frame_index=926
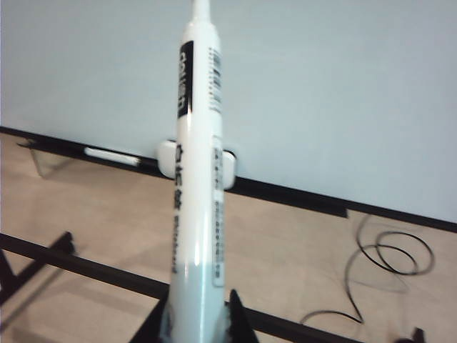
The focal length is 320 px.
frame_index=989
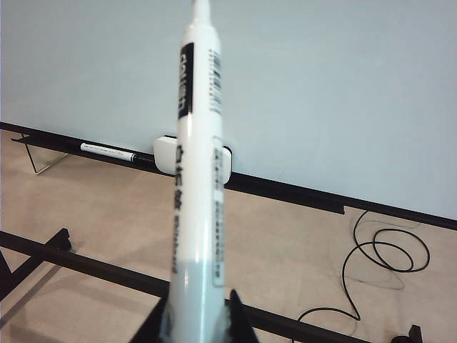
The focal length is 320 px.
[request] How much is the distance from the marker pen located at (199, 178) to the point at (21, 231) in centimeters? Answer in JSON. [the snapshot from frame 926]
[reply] {"value_cm": 160.2}
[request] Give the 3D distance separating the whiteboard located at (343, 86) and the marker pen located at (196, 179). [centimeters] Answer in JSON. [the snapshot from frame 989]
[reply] {"value_cm": 35.7}
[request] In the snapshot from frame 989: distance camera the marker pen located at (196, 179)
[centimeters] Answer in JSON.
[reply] {"value_cm": 9.6}
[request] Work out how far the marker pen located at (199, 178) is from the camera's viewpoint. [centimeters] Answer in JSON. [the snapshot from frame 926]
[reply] {"value_cm": 9.6}
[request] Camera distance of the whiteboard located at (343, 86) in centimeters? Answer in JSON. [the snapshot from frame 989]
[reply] {"value_cm": 40.3}
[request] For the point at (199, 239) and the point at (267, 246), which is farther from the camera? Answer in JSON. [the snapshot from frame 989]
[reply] {"value": "point at (267, 246)"}
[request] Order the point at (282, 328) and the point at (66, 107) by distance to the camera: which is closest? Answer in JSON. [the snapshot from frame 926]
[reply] {"value": "point at (66, 107)"}
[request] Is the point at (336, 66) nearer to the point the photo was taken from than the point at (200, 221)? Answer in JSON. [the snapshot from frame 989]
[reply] {"value": false}
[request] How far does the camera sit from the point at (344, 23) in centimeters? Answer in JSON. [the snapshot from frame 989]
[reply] {"value_cm": 36.9}
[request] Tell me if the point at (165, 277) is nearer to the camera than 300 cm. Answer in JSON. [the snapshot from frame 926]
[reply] {"value": true}
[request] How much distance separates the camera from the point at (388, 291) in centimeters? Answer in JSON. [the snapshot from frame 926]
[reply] {"value_cm": 115.3}
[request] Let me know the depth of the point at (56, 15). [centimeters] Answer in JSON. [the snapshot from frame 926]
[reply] {"value_cm": 49.2}
